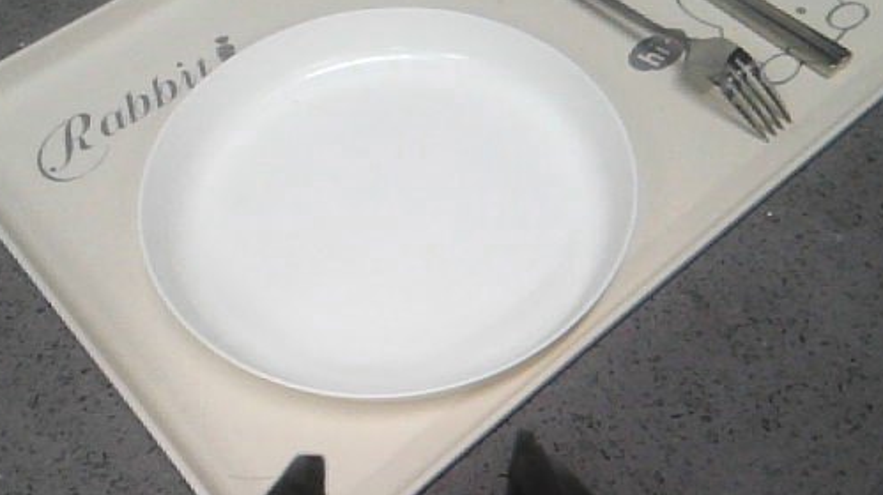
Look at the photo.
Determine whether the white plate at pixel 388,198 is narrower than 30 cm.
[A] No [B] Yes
[B] Yes
